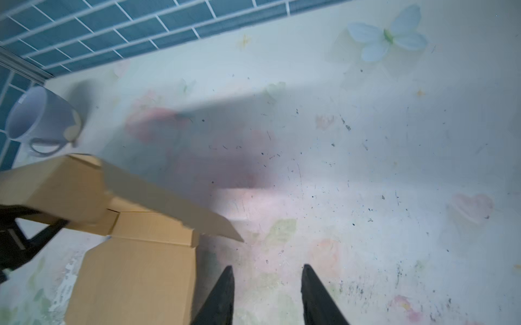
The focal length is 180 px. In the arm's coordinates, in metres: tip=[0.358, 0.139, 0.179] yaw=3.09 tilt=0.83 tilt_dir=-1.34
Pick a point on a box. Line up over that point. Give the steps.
Box: at (135, 275)
Going straight down, the gripper lands at: (299, 250)
Error right in the image ~ -0.208 m
Error up in the image ~ -0.029 m
Image right, in the arm's axes = (cos(yaw), sin(yaw)) = (cos(3.09), sin(3.09)) = (-0.999, 0.052)
Image up, in the arm's axes = (-sin(yaw), cos(yaw)) = (-0.052, -0.999)
Move = error right * image right + error up * image up = -0.208 * (-0.999, 0.052) + (-0.029) * (-0.052, -0.999) = (0.209, 0.018) m
Target = tip + move = (0.358, 0.139) + (0.209, 0.018) = (0.567, 0.157) m
Distance to move = sqrt(0.209**2 + 0.018**2) = 0.210 m
Already lined up (within 0.02 m)? 0.210 >= 0.02, so no
